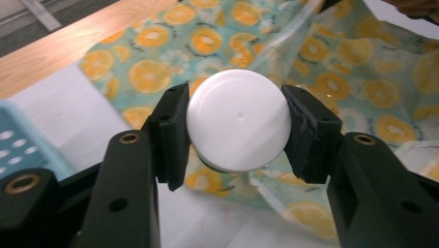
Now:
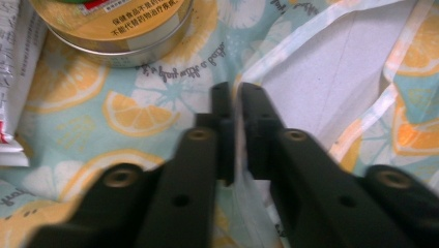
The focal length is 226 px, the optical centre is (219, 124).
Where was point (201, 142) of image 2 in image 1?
on the gripper
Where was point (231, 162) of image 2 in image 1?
on the gripper
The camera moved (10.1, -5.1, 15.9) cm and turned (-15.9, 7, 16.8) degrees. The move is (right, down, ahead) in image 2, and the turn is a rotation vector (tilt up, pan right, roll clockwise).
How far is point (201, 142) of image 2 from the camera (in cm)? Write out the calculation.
Match in image 1: it moves with the camera, so can't triangulate
Estimated depth ≈ 7.2 cm
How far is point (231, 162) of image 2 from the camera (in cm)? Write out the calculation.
Match in image 1: it moves with the camera, so can't triangulate
Estimated depth ≈ 7.9 cm
